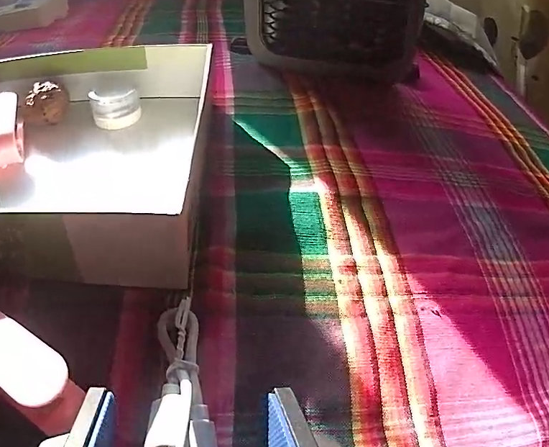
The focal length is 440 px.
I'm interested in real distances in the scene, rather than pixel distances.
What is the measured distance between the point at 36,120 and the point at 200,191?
10.8cm

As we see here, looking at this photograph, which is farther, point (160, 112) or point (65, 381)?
point (160, 112)

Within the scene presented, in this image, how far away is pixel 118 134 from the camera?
0.221 metres

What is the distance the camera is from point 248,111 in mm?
252

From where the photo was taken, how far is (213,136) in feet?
0.746

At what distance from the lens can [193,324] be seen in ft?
0.453

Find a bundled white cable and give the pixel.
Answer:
(182, 426)

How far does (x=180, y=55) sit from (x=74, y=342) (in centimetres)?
17.2

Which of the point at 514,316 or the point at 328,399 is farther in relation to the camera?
the point at 514,316

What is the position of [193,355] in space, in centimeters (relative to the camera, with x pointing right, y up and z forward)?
(-2.4, -4.0, 12.9)

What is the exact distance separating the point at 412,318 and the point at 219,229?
0.082 meters

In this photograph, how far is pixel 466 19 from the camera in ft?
1.258

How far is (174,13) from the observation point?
410mm

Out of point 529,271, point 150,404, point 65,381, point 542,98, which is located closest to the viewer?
point 65,381

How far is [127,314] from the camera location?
0.142 m

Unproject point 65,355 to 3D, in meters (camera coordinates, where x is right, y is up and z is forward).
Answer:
(-0.067, -0.042, 0.127)

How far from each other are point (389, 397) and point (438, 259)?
0.229 feet

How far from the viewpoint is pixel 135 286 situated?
149mm
